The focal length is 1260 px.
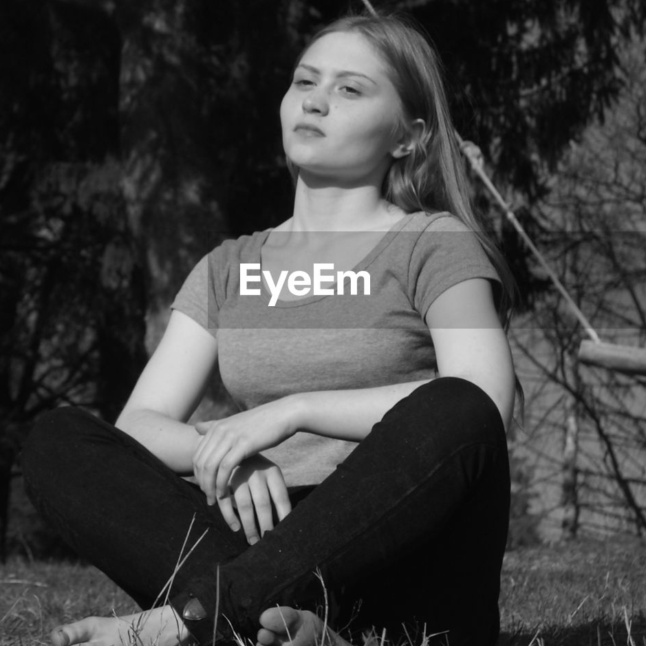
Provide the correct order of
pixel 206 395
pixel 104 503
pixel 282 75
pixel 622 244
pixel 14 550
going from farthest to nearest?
1. pixel 14 550
2. pixel 622 244
3. pixel 282 75
4. pixel 206 395
5. pixel 104 503

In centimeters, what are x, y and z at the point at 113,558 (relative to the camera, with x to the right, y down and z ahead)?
(-28, 31, 170)

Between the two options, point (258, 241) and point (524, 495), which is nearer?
point (258, 241)

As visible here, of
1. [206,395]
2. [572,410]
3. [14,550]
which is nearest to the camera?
[206,395]

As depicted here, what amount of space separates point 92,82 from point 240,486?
663 cm

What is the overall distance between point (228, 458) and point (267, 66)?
5402mm

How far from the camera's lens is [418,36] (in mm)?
2189

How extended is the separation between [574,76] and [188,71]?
7.99 ft

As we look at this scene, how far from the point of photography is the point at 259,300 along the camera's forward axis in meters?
2.06

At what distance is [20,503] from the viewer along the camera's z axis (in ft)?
48.7

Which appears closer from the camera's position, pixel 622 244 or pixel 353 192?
pixel 353 192

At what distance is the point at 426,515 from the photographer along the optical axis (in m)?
1.57

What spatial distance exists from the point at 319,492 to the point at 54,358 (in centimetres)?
886

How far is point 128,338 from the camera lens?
833 centimetres

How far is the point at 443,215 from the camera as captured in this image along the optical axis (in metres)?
1.99

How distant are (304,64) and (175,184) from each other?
3.95 m

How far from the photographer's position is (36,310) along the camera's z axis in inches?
407

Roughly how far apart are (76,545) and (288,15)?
553 cm

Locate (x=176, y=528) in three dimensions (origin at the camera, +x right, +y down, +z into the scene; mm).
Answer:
(-190, 265, 1644)

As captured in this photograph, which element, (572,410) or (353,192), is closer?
(353,192)

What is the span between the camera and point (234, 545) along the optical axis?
165 centimetres

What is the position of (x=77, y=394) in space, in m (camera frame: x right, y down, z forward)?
(-2.13, 0.62, 11.00)

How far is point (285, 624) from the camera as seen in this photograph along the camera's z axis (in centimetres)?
147
